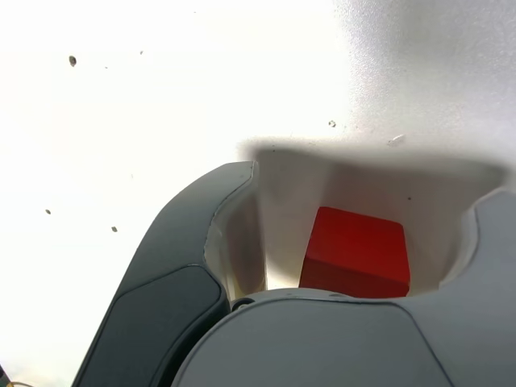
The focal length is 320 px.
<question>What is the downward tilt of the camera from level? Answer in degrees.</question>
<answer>55 deg</answer>
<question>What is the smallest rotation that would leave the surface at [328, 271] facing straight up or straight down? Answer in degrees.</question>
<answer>6 deg</answer>
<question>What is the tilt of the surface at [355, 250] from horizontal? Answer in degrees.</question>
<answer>87 deg</answer>
